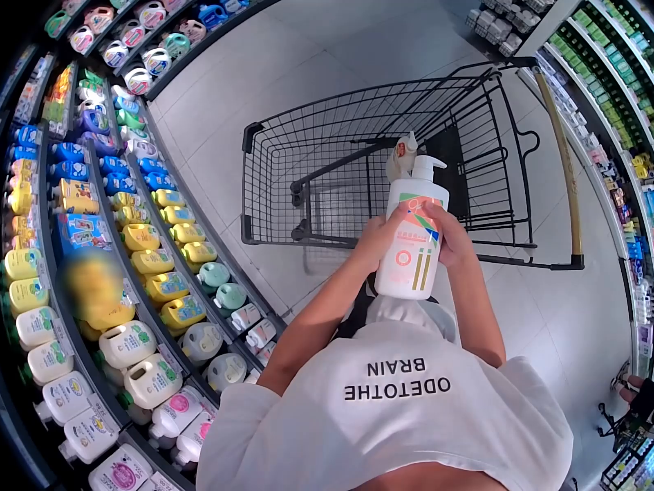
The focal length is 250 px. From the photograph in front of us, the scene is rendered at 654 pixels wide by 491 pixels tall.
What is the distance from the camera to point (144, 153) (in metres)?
1.185

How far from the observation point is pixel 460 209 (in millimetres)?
595

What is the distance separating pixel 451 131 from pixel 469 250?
0.438 meters

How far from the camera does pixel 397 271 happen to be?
38.2 centimetres

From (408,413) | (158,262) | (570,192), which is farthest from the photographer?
(158,262)

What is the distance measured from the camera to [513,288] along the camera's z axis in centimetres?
123.9

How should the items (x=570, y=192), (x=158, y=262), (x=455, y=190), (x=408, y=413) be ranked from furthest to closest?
(x=158, y=262)
(x=455, y=190)
(x=570, y=192)
(x=408, y=413)

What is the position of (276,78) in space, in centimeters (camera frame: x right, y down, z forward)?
(-37.5, -114.1, 141.9)

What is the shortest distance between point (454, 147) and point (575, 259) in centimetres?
43.4

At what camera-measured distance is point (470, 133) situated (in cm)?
52.7

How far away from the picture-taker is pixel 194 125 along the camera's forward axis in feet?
5.000

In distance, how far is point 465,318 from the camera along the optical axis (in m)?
0.344

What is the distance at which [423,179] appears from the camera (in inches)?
14.80

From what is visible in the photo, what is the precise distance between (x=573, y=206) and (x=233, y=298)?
1303 millimetres

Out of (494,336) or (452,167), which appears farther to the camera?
(452,167)

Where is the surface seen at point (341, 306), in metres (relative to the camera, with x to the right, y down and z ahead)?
(0.021, 0.094, 0.380)

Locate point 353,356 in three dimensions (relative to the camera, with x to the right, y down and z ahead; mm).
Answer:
(25, 111, 232)

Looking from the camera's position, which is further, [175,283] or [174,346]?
[175,283]

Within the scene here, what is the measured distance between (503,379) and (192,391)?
78.7cm

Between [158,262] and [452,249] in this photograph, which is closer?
[452,249]

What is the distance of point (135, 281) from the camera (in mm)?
661

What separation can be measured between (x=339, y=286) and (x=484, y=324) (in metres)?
0.244

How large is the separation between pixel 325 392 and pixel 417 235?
10.59 inches
